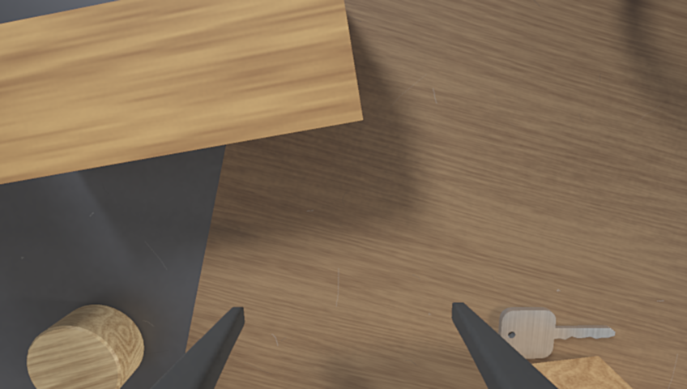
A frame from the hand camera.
**Question:** Say which is more distant from the camera: the key at [540, 331] or the block at [168, 79].
[A] the key [B] the block
**Answer:** [A]

**Question:** distance from camera to the cylinder at [86, 351]?
[A] 0.557 m [B] 0.975 m [C] 0.182 m [D] 0.318 m
**Answer:** [C]

**Question:** In this picture, how far from the camera is the point at [491, 159]?
[A] 0.182 m [B] 0.095 m
**Answer:** [A]

**Question:** Less than 0.081 m between the lens and the point at [546, 365]?
[A] Yes [B] No
**Answer:** [B]

**Question:** Which is nearer to us in this shot, the point at [352, 113] or the point at [523, 6]?
[A] the point at [352, 113] [B] the point at [523, 6]
**Answer:** [A]

**Question:** How far into the scene is the point at [369, 143], counting from the camera?
[A] 0.182 m [B] 0.281 m [C] 0.117 m
**Answer:** [A]

